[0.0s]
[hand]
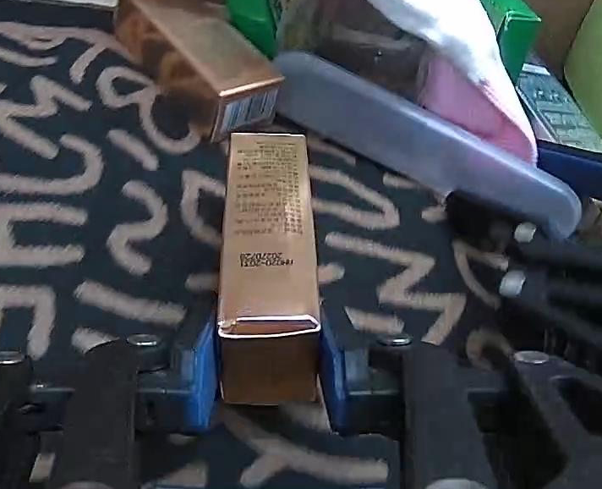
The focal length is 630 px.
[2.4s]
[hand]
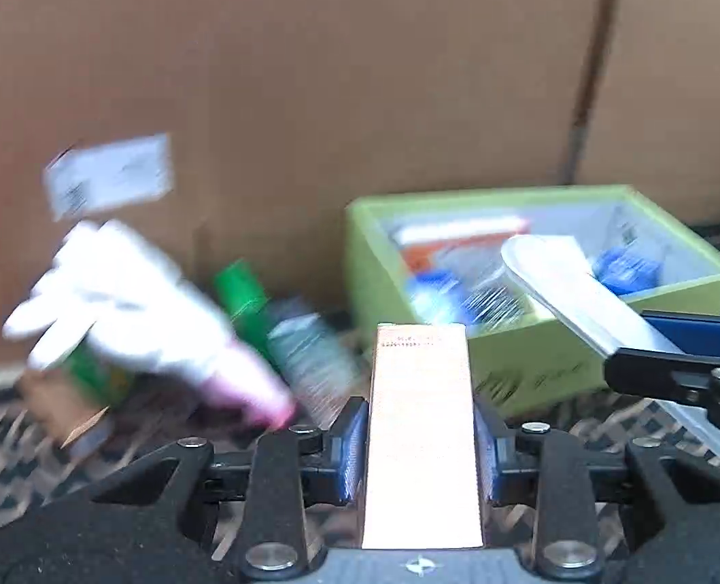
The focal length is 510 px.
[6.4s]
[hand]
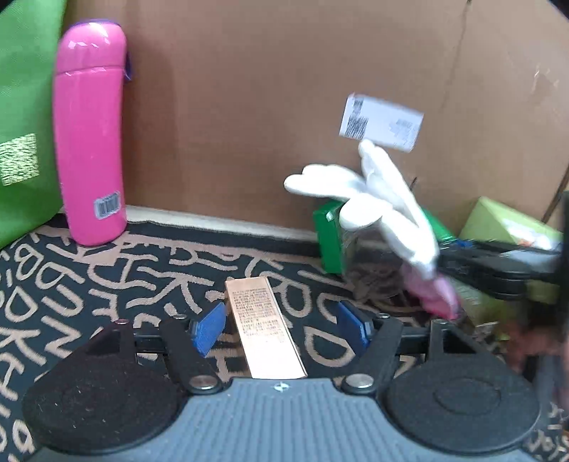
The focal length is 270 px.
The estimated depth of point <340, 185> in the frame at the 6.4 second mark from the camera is 22.0 centimeters.
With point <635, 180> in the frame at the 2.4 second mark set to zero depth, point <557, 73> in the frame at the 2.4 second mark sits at -9.2 centimeters.
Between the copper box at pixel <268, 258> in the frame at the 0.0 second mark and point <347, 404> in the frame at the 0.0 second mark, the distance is 4.5 centimeters.
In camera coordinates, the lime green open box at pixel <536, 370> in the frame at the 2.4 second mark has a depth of 28.6 centimeters.
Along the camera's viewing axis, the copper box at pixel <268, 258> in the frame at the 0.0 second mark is 13.6 centimeters out.
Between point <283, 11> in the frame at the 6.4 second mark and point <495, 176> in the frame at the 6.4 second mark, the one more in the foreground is point <283, 11> in the frame at the 6.4 second mark.
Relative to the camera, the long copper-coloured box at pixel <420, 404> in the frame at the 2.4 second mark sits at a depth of 12.3 centimeters.
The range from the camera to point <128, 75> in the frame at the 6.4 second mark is 18.2 centimeters.
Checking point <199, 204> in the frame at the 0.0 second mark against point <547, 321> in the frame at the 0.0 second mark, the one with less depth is point <547, 321> in the frame at the 0.0 second mark.
